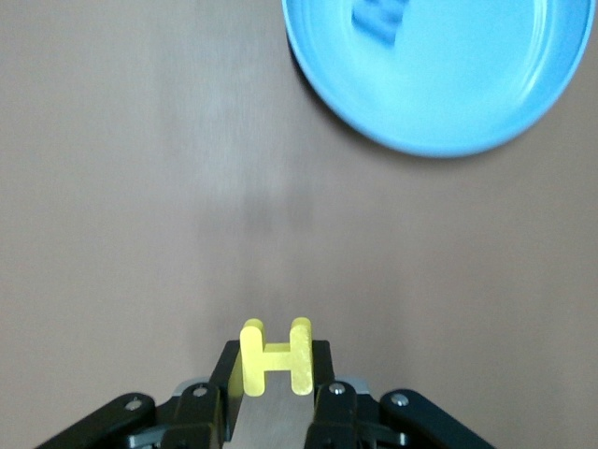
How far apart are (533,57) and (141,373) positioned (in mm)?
343

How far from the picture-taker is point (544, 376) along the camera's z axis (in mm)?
269

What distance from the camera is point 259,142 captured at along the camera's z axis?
241 mm

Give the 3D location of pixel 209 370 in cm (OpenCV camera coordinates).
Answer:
(-6.3, 9.9, 24.7)

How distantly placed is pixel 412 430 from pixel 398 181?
0.179 m

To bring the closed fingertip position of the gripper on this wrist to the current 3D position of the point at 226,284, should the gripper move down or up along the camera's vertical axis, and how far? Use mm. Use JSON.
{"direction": "up", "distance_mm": 20}

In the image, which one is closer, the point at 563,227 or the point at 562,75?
the point at 562,75

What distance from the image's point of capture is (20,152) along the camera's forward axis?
0.229 m

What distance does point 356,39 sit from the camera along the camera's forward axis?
0.239 metres

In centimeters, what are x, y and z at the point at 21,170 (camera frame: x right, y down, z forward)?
(-17.9, -3.5, 22.9)

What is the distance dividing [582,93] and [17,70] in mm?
382

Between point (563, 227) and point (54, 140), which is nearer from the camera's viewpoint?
point (54, 140)

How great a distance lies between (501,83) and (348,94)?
0.352ft

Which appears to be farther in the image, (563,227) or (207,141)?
(563,227)

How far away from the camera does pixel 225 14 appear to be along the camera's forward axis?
0.234m

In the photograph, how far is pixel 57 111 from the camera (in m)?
0.229

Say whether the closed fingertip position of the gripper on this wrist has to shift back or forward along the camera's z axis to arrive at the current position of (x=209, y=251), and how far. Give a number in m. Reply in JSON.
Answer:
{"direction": "forward", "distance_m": 0.078}

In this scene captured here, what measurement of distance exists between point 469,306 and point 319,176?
0.144 m

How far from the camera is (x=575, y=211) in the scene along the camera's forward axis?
0.262 metres

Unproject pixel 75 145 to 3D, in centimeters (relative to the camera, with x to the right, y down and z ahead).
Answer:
(-14.6, -5.2, 23.1)

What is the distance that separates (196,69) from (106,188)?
9.7 centimetres

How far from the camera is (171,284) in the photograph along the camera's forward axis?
0.792ft

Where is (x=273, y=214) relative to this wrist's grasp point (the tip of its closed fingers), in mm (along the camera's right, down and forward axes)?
(-8, -67, 81)

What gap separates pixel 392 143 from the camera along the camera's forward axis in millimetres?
223

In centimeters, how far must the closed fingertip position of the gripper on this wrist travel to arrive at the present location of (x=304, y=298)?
8.7
